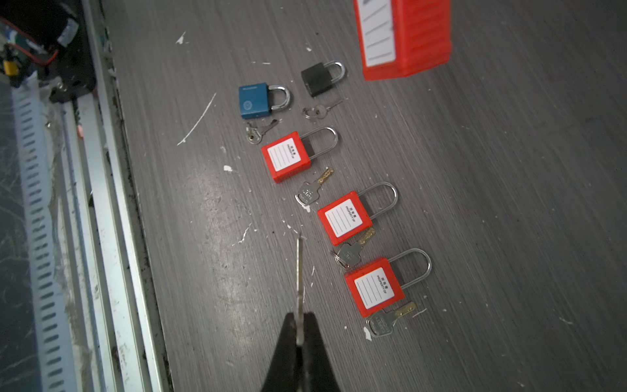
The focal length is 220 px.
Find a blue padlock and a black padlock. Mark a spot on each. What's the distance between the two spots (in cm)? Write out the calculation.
Blue padlock: pixel (255, 106), depth ~ 26.3 cm
Black padlock: pixel (318, 80), depth ~ 26.6 cm
Gap across the image ~ 8.2 cm
Depth gap = 26.6 - 26.3 = 0.3 cm
Straight-line distance = sqrt(gap across the image**2 + depth gap**2) = sqrt(8.2**2 + 0.3**2) = 8.2 cm
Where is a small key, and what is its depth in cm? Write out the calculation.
Pixel: (382, 321)
Opposite edges: (370, 330), (415, 306)
Apparent span = sqrt((415 - 370)**2 + (330 - 306)**2) = 51 px
True span ~ 5.2 cm
Distance = focal length * true span / apparent span = 220 * 5.2 / 51 = 22.4 cm
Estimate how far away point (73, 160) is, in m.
0.283
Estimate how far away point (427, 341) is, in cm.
21.9
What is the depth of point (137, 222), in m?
0.270
